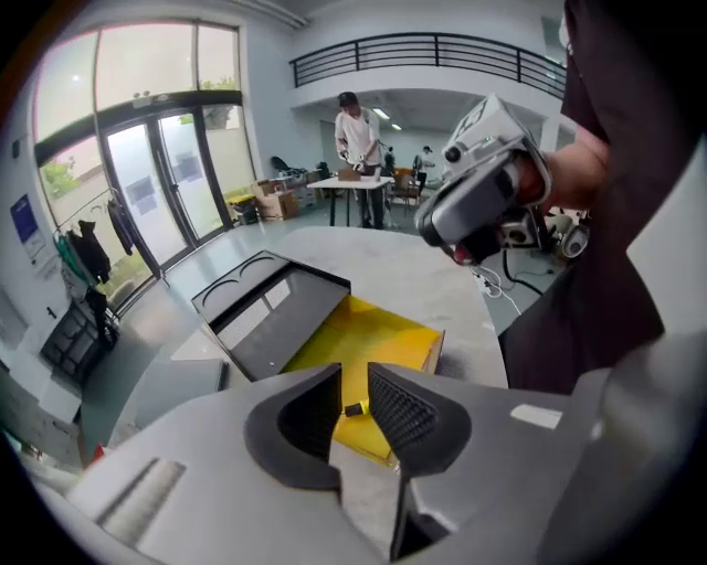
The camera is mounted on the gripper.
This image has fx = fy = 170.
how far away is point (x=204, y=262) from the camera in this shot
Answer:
Approximately 2.02 meters
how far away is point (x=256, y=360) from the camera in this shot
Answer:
Approximately 0.19 meters
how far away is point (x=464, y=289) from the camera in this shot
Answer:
Approximately 0.37 meters
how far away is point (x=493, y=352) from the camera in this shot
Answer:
Approximately 0.24 meters
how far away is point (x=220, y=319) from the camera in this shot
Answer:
Approximately 0.23 meters
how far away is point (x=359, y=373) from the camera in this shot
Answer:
Approximately 0.24 meters
